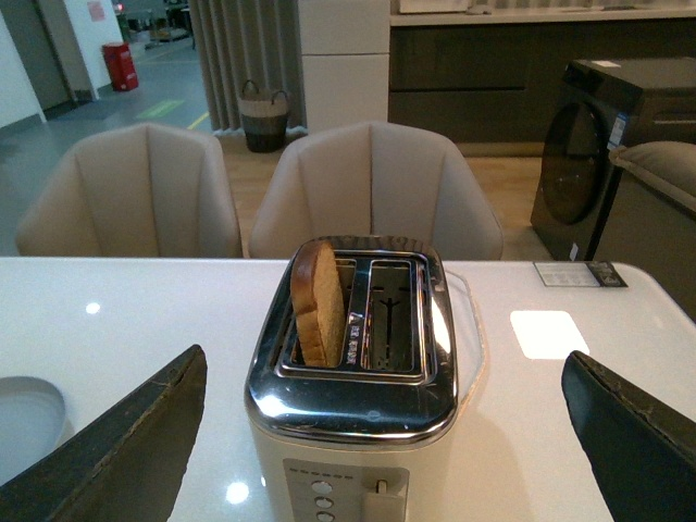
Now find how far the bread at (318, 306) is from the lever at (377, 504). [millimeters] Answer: approximately 142 millimetres
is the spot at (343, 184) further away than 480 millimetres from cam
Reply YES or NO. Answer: YES
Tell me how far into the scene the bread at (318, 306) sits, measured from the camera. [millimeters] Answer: approximately 333 millimetres
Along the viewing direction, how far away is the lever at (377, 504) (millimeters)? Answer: approximately 281 millimetres
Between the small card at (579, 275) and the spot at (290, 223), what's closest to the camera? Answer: the small card at (579, 275)
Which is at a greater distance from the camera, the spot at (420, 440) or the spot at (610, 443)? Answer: the spot at (420, 440)
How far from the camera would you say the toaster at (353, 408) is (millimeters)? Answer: approximately 278 millimetres
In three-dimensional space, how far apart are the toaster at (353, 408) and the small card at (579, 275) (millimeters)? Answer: approximately 598 millimetres
